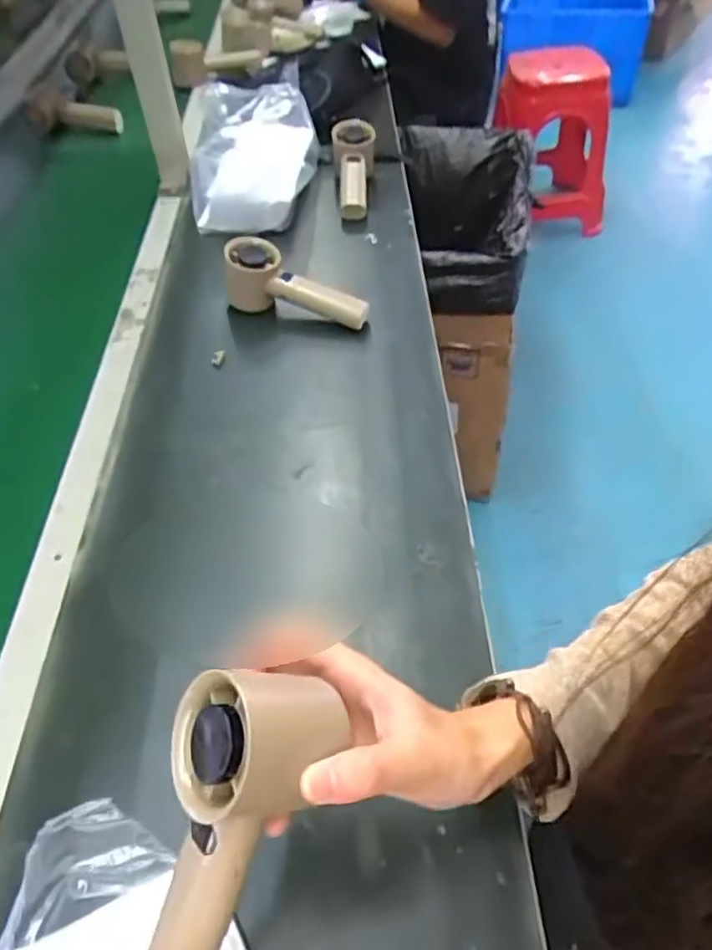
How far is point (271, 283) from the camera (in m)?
0.68
